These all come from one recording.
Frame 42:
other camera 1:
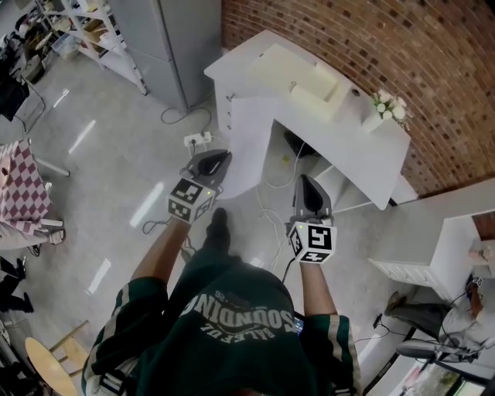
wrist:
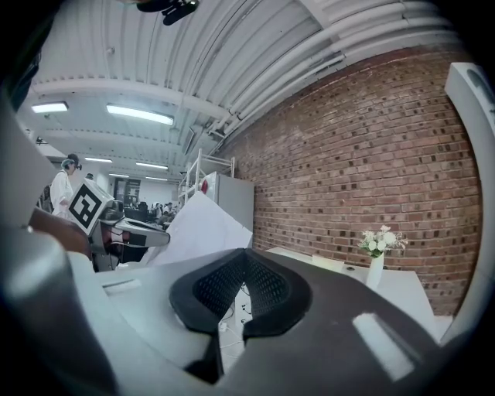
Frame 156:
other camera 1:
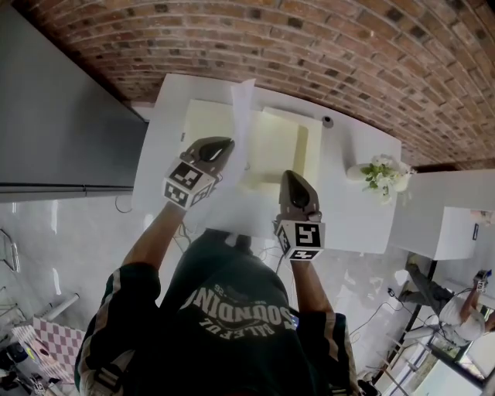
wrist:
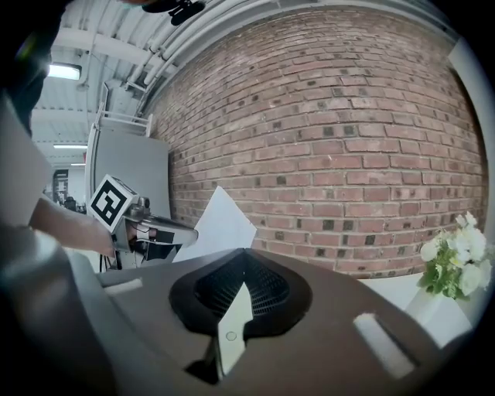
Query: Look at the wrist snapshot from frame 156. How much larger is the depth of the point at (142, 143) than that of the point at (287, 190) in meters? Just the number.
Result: 0.13
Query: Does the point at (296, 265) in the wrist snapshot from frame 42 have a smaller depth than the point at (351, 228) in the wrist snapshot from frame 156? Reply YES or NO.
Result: YES
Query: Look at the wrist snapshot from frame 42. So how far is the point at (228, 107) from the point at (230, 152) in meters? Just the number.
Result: 0.86
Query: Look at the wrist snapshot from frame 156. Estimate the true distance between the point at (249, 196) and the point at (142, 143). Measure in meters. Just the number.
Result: 0.78
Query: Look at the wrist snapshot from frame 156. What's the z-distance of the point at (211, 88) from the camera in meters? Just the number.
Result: 0.61
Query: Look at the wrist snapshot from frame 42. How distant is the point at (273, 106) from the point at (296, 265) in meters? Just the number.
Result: 1.88
